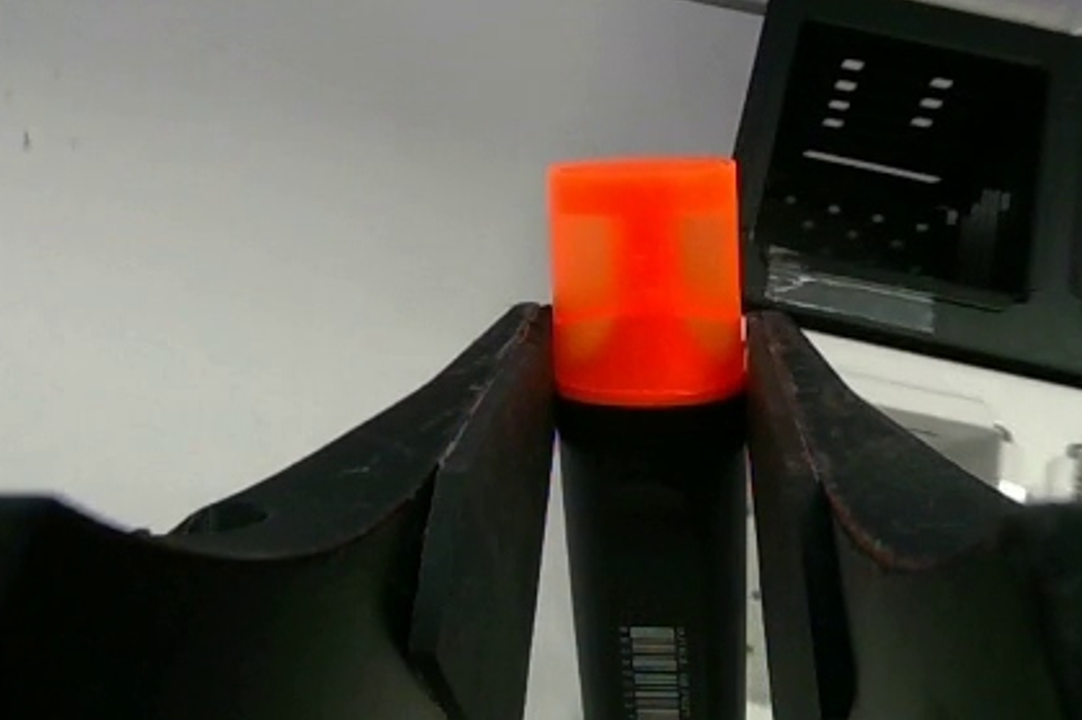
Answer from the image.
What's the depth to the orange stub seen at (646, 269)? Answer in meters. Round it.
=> around 0.13 m
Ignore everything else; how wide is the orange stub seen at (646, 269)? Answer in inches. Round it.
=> around 1 in
